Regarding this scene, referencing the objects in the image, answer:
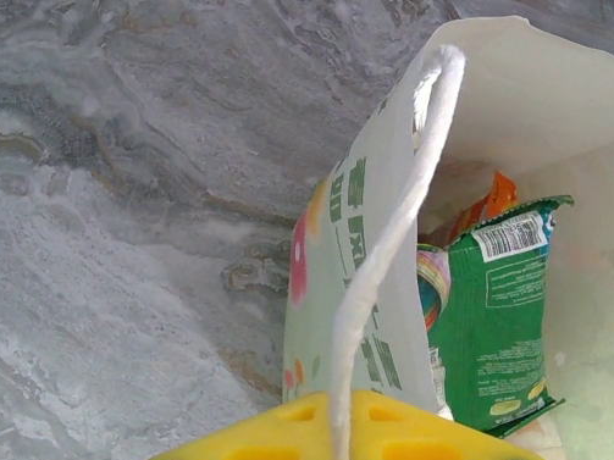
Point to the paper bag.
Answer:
[344,259]

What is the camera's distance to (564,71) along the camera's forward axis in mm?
182

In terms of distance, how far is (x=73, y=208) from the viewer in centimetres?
34.5

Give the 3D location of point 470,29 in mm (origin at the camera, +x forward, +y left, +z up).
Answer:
(157, -55, 67)

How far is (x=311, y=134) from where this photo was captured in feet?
1.350

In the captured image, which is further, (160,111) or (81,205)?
(160,111)

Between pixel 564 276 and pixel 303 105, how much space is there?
0.248 m

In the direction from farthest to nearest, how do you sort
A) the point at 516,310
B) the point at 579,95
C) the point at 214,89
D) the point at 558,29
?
the point at 558,29
the point at 214,89
the point at 516,310
the point at 579,95

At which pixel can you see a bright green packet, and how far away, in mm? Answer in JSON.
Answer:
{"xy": [491, 321], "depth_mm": 221}

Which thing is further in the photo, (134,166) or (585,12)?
(585,12)

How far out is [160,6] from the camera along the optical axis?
39.2cm

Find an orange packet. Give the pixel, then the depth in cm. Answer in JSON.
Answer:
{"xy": [496, 197], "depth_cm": 27.6}

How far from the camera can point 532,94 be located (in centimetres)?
20.3

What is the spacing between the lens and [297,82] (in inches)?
16.39

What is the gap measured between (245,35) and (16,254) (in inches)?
9.63

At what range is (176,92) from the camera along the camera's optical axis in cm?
38.3

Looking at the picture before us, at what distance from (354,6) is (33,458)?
17.35 inches

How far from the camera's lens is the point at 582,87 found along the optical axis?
19.3 centimetres

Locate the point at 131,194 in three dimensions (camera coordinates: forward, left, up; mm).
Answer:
(358, 129, 26)

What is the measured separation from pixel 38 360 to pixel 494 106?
0.317 metres
